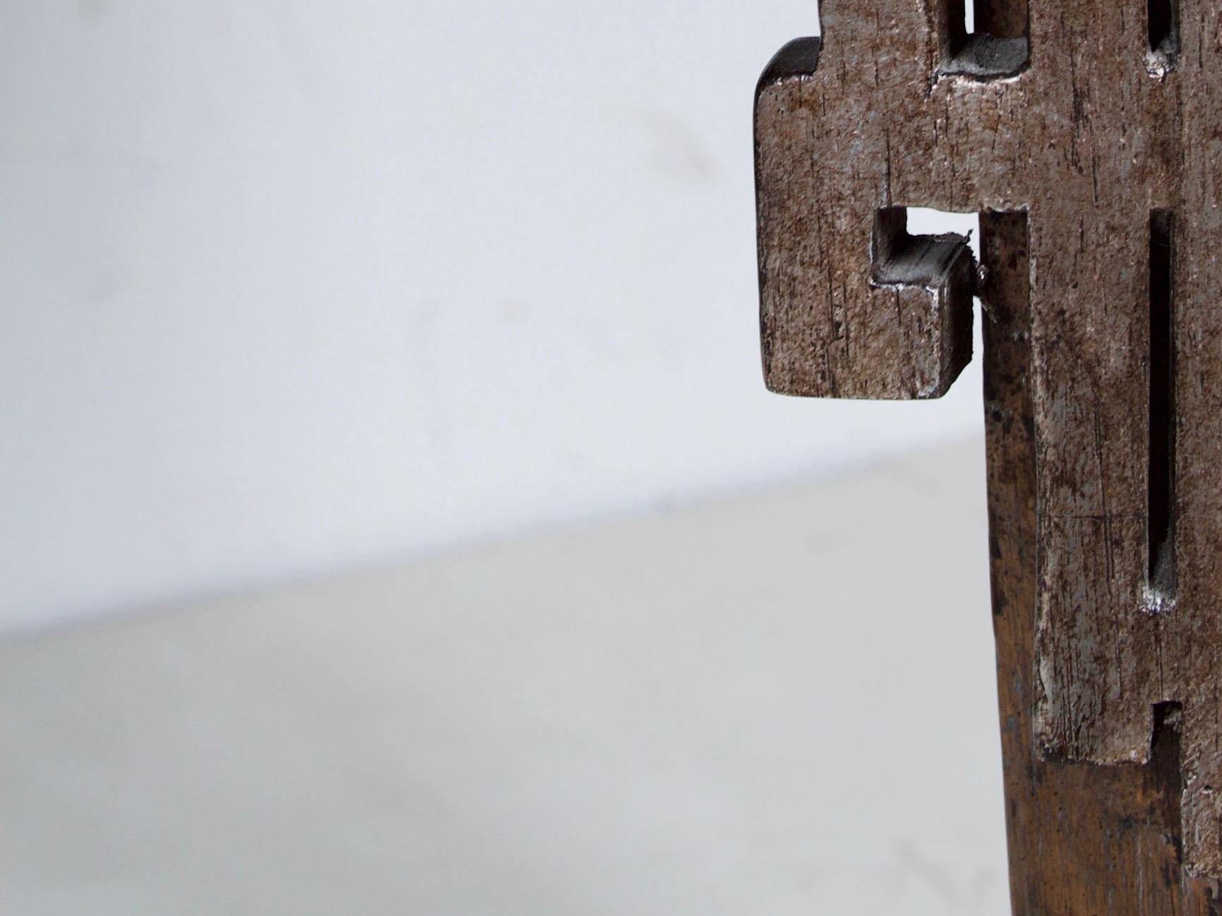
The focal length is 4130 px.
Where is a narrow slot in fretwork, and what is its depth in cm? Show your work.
Position in the image: (1160, 426)
Opposite edges: (1160, 212), (1160, 608)
Span in pixels = 608 - 212 = 396 px
True span ~ 4.0 cm
Depth = focal length * true span / span in pixels = 4130 * 4.0 / 396 = 41.7 cm
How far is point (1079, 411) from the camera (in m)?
0.413
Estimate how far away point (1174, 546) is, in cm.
41.4
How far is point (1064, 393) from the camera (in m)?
0.413
